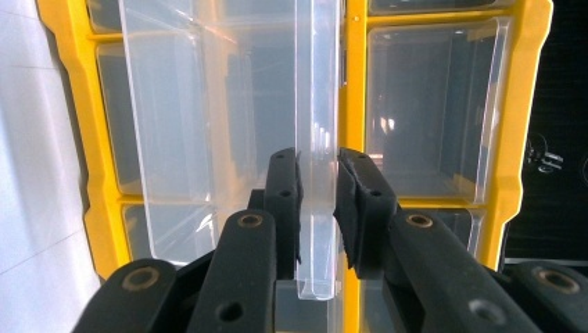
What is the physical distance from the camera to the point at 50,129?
0.208 metres

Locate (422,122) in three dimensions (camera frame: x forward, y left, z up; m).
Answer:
(0.260, -0.111, 0.037)

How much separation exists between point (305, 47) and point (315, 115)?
22mm

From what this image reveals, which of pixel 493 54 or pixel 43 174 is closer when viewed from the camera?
pixel 493 54

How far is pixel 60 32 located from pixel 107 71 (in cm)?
3.4

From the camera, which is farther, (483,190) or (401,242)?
(483,190)

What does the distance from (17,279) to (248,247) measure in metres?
0.210

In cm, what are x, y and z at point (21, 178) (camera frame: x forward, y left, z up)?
(18.9, 17.1, -0.8)

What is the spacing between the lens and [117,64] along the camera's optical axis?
0.693ft

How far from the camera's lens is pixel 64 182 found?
0.218 metres

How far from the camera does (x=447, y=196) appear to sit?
21.4cm

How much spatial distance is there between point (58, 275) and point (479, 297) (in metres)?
0.263

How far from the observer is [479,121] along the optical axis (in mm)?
191

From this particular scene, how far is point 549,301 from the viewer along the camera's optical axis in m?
0.053

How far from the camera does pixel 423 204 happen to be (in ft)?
0.691

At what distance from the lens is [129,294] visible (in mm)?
54

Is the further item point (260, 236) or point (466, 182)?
point (466, 182)
